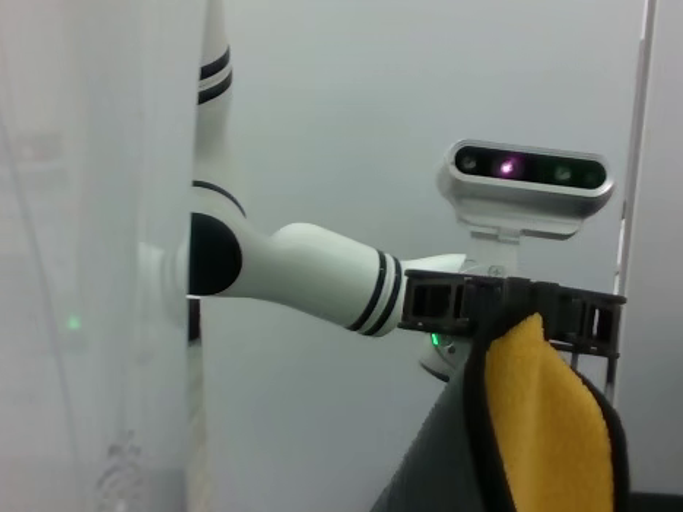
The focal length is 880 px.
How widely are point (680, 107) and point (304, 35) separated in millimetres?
315

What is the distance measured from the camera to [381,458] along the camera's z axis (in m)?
0.838

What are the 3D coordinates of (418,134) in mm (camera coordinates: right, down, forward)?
(65, -102, 753)

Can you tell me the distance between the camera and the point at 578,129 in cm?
74.9

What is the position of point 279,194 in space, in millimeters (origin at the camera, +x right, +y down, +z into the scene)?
(-54, -54, 773)

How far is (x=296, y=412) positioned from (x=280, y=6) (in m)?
0.365

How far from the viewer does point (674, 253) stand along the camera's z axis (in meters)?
0.777

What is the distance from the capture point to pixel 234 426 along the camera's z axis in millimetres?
842

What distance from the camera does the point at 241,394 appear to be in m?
0.832

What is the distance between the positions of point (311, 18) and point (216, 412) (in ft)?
1.222

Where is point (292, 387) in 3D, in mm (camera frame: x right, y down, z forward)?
(-46, 123, 824)

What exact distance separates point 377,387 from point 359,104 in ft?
0.854

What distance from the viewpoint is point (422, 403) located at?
0.822 m

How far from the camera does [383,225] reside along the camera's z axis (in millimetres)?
773

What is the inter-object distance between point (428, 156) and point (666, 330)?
0.873ft

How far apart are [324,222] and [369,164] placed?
0.211 feet

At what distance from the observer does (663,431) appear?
82.5 centimetres

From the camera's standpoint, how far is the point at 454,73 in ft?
2.424
